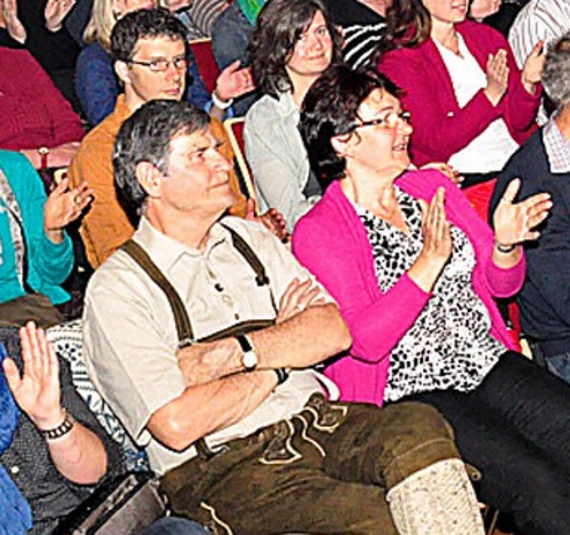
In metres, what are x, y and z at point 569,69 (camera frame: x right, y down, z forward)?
(0.68, -0.47, 3.23)

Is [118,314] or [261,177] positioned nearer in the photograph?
[118,314]

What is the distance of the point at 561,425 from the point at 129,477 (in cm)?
96

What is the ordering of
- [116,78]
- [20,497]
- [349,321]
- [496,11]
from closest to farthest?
1. [20,497]
2. [349,321]
3. [116,78]
4. [496,11]

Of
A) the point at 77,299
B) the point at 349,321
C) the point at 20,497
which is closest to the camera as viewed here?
the point at 20,497

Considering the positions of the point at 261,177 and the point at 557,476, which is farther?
the point at 261,177

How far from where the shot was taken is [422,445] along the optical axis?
2526 mm

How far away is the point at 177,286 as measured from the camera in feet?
8.84

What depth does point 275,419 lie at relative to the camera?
268 cm

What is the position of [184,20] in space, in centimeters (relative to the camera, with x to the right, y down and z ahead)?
(-40, -98, 539)

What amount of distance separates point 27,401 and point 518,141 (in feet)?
7.19

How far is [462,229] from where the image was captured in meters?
3.04

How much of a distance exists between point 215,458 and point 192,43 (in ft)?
7.68

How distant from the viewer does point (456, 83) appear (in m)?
4.07

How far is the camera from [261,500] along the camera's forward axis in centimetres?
255

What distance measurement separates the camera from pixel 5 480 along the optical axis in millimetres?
2382

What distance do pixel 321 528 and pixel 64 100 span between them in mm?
2205

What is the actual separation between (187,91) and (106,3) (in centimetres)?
37

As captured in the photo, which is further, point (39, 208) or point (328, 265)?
point (39, 208)

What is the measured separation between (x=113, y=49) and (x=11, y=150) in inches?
16.2

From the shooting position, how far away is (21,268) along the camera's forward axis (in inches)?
131

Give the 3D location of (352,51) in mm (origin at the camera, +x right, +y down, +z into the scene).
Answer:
(216, -692, 4352)

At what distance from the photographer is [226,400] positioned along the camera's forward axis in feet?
8.49
